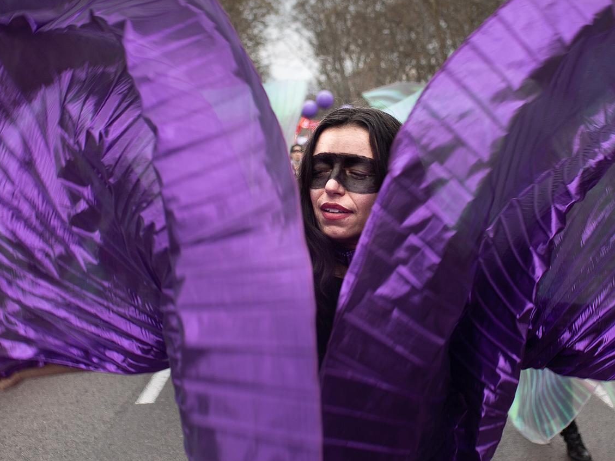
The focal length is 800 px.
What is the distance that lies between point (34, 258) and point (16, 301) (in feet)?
0.36

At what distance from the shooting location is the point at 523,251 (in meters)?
1.62

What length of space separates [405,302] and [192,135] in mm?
487

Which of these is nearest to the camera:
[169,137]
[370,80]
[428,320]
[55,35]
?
[169,137]

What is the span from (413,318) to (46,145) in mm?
982

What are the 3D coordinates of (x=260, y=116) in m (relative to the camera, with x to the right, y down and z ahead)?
(-0.07, -0.17, 1.22)

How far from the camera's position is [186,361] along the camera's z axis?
3.82 feet

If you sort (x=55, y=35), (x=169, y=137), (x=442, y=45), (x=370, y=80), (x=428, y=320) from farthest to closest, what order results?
1. (x=370, y=80)
2. (x=442, y=45)
3. (x=55, y=35)
4. (x=428, y=320)
5. (x=169, y=137)

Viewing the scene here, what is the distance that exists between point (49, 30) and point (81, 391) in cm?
435

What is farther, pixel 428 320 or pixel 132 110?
pixel 132 110

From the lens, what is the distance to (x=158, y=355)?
190 centimetres

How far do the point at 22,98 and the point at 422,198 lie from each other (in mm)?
1008

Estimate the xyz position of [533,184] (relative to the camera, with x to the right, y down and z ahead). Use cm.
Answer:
(46, -9, 160)

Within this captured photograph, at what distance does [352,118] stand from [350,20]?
128 ft

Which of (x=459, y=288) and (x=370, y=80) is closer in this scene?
(x=459, y=288)

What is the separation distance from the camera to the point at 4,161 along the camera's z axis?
1.92m

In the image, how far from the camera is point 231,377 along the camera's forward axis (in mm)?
1135

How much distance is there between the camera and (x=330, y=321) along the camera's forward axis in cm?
181

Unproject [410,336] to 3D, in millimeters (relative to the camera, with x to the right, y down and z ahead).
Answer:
(186, 189, 1431)

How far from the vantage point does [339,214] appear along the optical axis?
6.35 feet

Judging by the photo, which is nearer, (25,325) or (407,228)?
(407,228)

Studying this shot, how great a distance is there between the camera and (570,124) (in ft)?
5.05

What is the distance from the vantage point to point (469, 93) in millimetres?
1380
